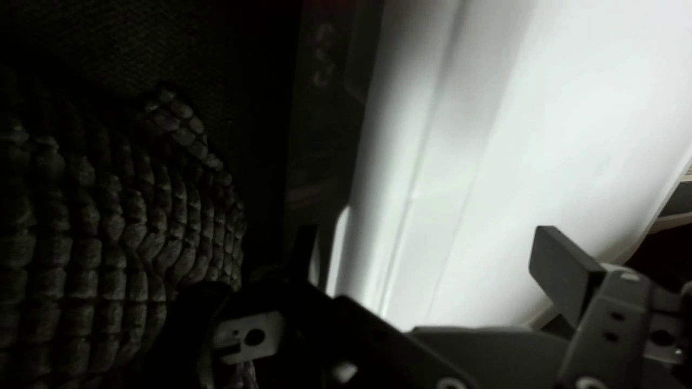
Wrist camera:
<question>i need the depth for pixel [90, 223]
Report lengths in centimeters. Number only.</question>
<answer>15</answer>
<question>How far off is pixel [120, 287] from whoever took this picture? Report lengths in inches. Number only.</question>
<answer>6</answer>
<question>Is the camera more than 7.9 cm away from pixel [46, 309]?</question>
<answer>yes</answer>
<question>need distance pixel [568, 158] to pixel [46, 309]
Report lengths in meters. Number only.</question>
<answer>0.29</answer>
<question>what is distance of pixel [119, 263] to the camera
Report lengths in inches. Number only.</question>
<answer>6</answer>
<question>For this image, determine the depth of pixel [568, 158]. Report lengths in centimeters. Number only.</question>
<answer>27</answer>
